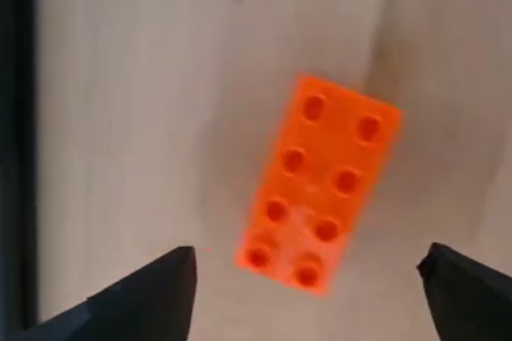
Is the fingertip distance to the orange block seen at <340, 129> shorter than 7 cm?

yes

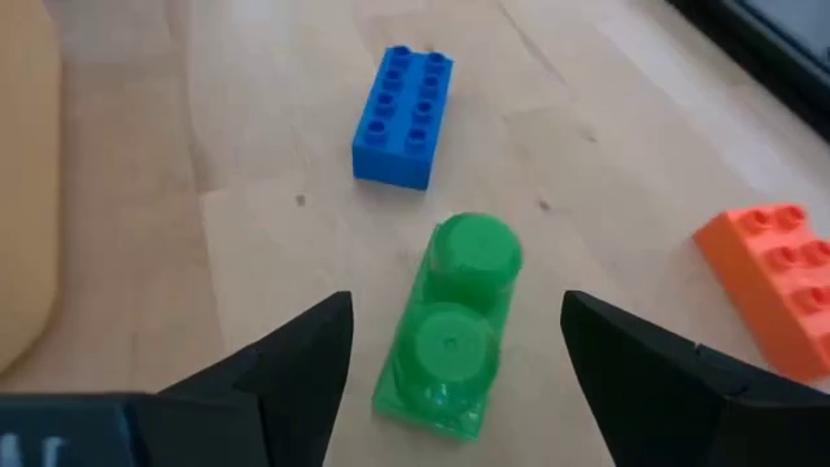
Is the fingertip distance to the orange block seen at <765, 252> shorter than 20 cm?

yes

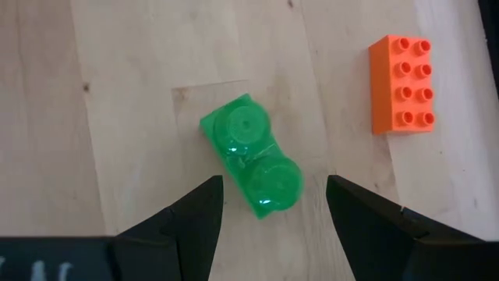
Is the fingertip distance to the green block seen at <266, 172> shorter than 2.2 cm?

yes

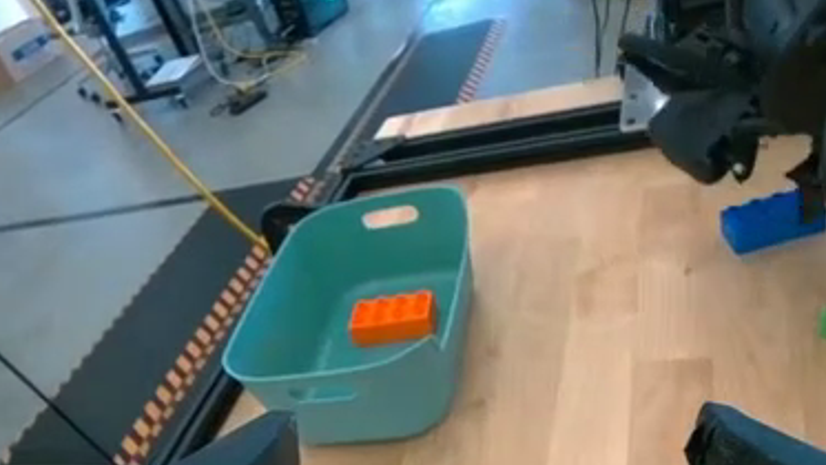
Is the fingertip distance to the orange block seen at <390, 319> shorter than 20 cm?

no

